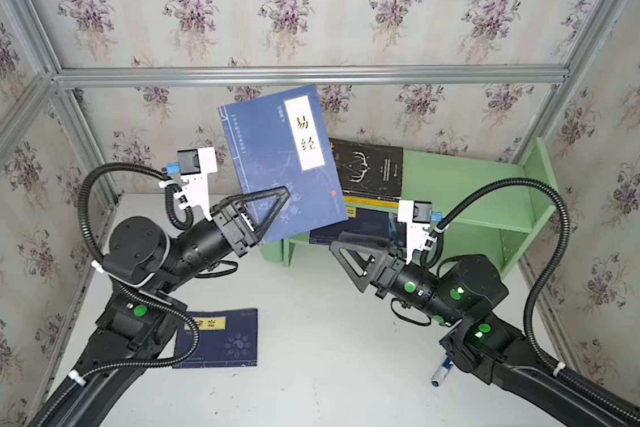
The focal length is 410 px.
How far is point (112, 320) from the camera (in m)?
0.485
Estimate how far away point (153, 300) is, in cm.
50.8
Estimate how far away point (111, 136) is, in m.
1.149
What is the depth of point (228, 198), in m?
0.530
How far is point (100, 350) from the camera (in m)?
0.461
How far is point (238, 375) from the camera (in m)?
0.891
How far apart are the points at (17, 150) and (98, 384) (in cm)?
65.8
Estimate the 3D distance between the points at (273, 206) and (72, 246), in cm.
77.2
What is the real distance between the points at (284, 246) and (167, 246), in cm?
54.6
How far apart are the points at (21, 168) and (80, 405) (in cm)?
66.4
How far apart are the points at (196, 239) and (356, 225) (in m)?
0.546
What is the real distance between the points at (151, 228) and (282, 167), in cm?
18.8
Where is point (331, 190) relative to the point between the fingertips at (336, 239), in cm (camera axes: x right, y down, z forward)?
-1.3, -6.6, -6.1
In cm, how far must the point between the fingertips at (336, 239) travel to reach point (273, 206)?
12.4
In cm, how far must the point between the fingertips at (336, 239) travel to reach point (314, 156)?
13.7
